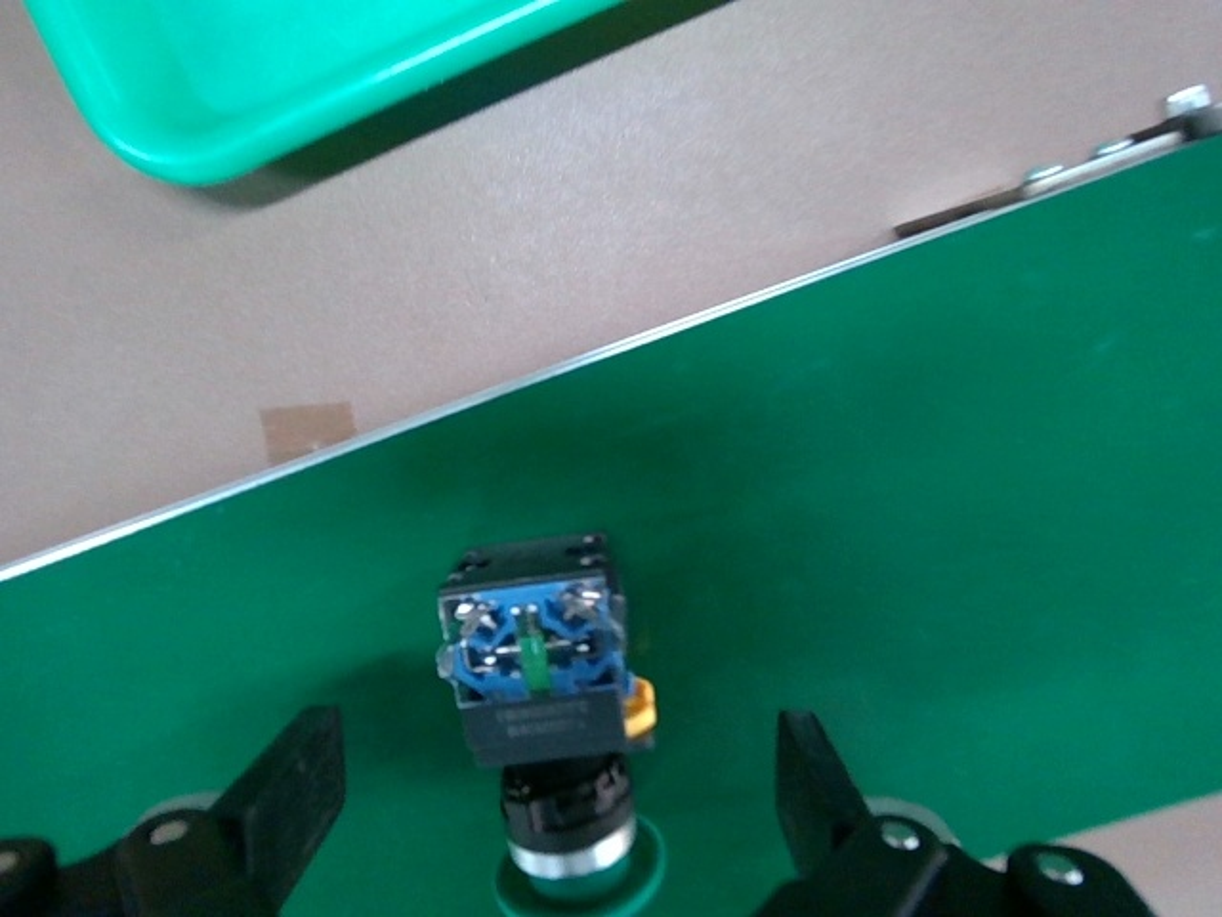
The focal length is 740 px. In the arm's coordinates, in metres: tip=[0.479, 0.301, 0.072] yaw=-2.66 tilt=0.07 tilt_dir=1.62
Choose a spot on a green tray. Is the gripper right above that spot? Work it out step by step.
Green tray: at (201, 90)
Spot straight below the gripper: (566, 730)
Offset right in the picture ~ -0.108 m
Offset up in the picture ~ 0.156 m
Picture right, in the arm's axes = (cos(yaw), sin(yaw)) = (cos(-2.66), sin(-2.66)) = (-0.886, -0.463)
Picture up, in the arm's axes = (-sin(yaw), cos(yaw)) = (0.463, -0.886)
Move = offset right * picture right + offset up * picture up = -0.108 * (-0.886, -0.463) + 0.156 * (0.463, -0.886) = (0.168, -0.088) m
Target = tip + move = (0.479, 0.301) + (0.168, -0.088) = (0.647, 0.213) m
Distance to move = sqrt(0.168**2 + (-0.088)**2) = 0.190 m
Lined up (within 0.02 m)? 0.190 >= 0.02, so no
